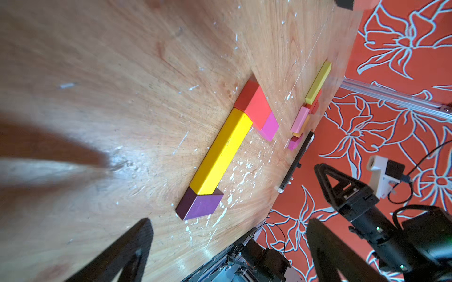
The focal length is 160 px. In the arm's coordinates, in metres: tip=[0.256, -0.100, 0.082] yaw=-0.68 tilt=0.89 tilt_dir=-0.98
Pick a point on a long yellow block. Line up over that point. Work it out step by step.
Long yellow block: at (236, 127)
Spot straight below the gripper: (166, 166)
Error right in the picture ≈ 0.071 m
Error up in the picture ≈ 0.003 m
Picture right, in the arm's axes = (cos(yaw), sin(yaw)) = (cos(-0.68), sin(-0.68)) = (0.778, -0.629)
Picture up, in the arm's axes = (-sin(yaw), cos(yaw)) = (0.629, 0.778)
Move = error right × picture right + error up × picture up = 0.071 × (0.778, -0.629) + 0.003 × (0.629, 0.778) = (0.057, -0.042) m
Target = tip + move = (0.256, -0.100) + (0.057, -0.042) = (0.313, -0.142) m
Distance to move = √(0.057² + (-0.042)²) = 0.071 m
Lined up already (within 0.02 m)? 0.071 ≥ 0.02, so no
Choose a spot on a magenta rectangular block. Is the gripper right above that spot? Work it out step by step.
Magenta rectangular block: at (195, 206)
Spot straight below the gripper: (166, 166)
Error right in the picture ≈ 0.009 m
Error up in the picture ≈ -0.057 m
Picture right, in the arm's axes = (cos(yaw), sin(yaw)) = (cos(-0.68), sin(-0.68)) = (0.778, -0.629)
Picture up, in the arm's axes = (-sin(yaw), cos(yaw)) = (0.629, 0.778)
Move = error right × picture right + error up × picture up = 0.009 × (0.778, -0.629) + (-0.057) × (0.629, 0.778) = (-0.029, -0.050) m
Target = tip + move = (0.256, -0.100) + (-0.029, -0.050) = (0.227, -0.150) m
Distance to move = √((-0.029)² + (-0.050)²) = 0.058 m
Lined up (within 0.02 m)? 0.058 ≥ 0.02, so no
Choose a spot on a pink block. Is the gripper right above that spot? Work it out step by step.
Pink block: at (270, 127)
Spot straight below the gripper: (166, 166)
Error right in the picture ≈ 0.147 m
Error up in the picture ≈ -0.039 m (as if seen from straight overhead; perspective puts the point's pixel above the landing spot)
Picture right, in the arm's axes = (cos(yaw), sin(yaw)) = (cos(-0.68), sin(-0.68)) = (0.778, -0.629)
Picture up, in the arm's axes = (-sin(yaw), cos(yaw)) = (0.629, 0.778)
Move = error right × picture right + error up × picture up = 0.147 × (0.778, -0.629) + (-0.039) × (0.629, 0.778) = (0.090, -0.123) m
Target = tip + move = (0.256, -0.100) + (0.090, -0.123) = (0.346, -0.223) m
Distance to move = √(0.090² + (-0.123)²) = 0.152 m
Lined up (within 0.02 m)? 0.152 ≥ 0.02, so no
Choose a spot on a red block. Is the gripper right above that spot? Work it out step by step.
Red block: at (252, 103)
Spot straight below the gripper: (166, 166)
Error right in the picture ≈ 0.093 m
Error up in the picture ≈ 0.021 m
Picture right, in the arm's axes = (cos(yaw), sin(yaw)) = (cos(-0.68), sin(-0.68)) = (0.778, -0.629)
Picture up, in the arm's axes = (-sin(yaw), cos(yaw)) = (0.629, 0.778)
Move = error right × picture right + error up × picture up = 0.093 × (0.778, -0.629) + 0.021 × (0.629, 0.778) = (0.086, -0.042) m
Target = tip + move = (0.256, -0.100) + (0.086, -0.042) = (0.342, -0.142) m
Distance to move = √(0.086² + (-0.042)²) = 0.096 m
Lined up (within 0.02 m)? 0.096 ≥ 0.02, so no
